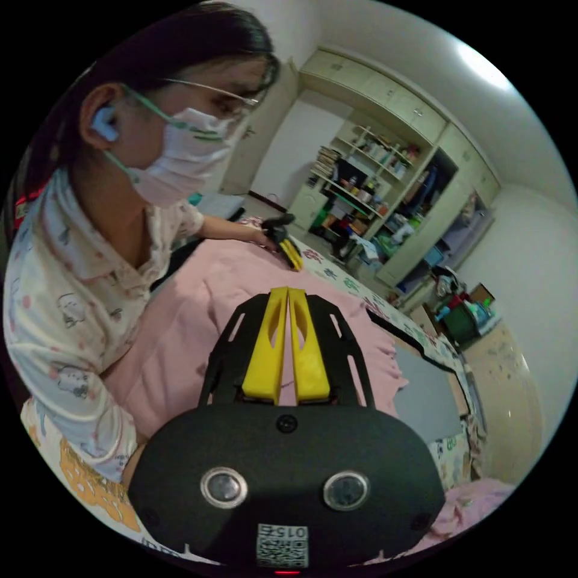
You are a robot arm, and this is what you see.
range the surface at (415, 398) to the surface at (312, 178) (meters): 3.25
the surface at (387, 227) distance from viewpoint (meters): 2.54
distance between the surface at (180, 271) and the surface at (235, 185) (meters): 3.10
